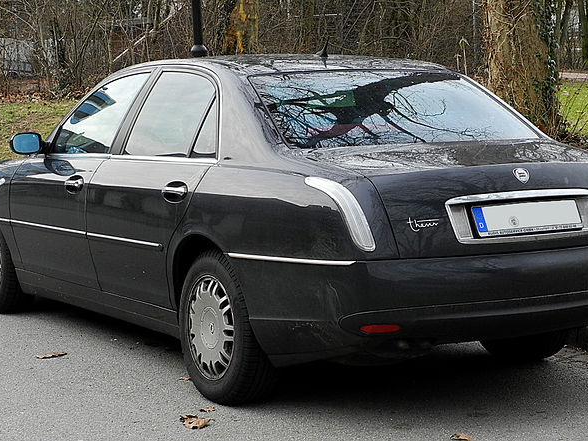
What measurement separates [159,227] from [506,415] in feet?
6.22

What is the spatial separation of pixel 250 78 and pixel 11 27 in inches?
893

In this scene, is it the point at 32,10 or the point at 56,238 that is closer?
the point at 56,238

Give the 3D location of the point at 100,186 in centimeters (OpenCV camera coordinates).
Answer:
(-105, -19, 611)

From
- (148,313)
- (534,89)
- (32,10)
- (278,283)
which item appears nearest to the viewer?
(278,283)

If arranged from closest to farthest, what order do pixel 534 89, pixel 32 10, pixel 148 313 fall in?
pixel 148 313 < pixel 534 89 < pixel 32 10

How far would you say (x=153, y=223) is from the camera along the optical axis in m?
5.59

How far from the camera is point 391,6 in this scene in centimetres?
2520

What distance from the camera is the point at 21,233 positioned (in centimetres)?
707

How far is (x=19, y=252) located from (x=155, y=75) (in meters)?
1.68

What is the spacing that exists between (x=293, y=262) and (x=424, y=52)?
21414 mm

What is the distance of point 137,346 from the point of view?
21.9 feet

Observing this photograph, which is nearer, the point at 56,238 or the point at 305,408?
the point at 305,408

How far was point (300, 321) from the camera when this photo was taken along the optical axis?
15.4ft

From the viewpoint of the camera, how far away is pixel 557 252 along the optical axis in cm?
467

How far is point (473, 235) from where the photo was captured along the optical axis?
14.9 feet

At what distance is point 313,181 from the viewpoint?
4.68 m

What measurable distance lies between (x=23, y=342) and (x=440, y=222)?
3.30 metres

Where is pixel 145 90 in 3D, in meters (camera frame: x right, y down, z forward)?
(-0.83, -0.72, 6.24)

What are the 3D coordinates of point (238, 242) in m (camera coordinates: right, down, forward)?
(-0.25, 0.10, 4.97)

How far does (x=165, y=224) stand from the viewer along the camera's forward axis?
5.49 m

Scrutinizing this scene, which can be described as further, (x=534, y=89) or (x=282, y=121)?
(x=534, y=89)

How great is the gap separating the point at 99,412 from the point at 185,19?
57.2 feet
